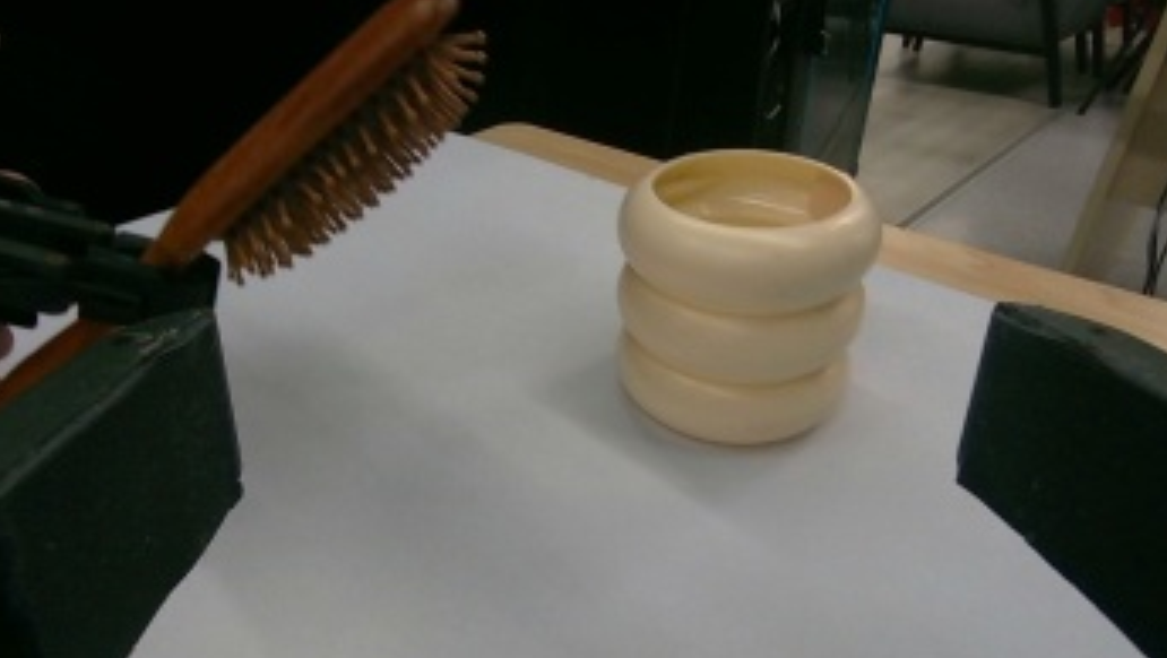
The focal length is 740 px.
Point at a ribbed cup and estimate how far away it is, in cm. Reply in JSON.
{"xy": [741, 289], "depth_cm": 26.7}
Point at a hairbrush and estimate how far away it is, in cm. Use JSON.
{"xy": [320, 133], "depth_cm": 23.8}
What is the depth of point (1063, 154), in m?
2.429
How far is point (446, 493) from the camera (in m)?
0.300
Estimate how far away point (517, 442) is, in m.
0.324
